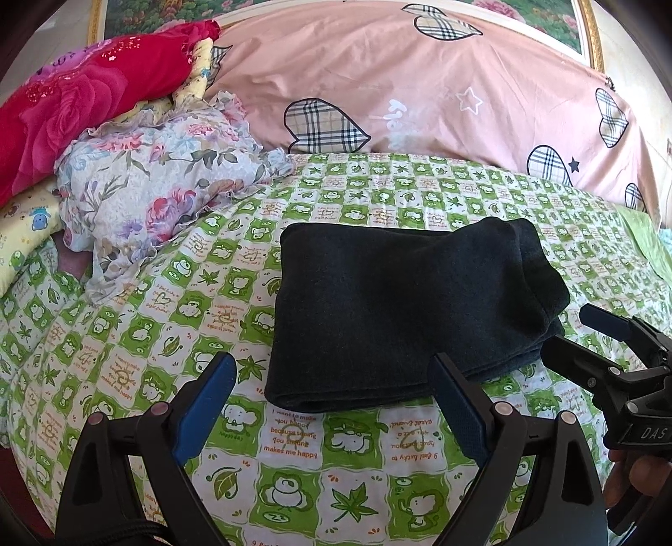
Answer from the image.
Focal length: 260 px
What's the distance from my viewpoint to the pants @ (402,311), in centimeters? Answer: about 16.4 cm
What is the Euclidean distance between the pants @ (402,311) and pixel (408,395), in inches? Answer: about 2.3 in
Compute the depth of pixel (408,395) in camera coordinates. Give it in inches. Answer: about 6.1 in
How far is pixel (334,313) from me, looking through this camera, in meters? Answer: about 0.161 m
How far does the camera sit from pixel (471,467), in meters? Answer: about 0.119 m
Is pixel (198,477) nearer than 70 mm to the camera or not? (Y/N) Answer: N
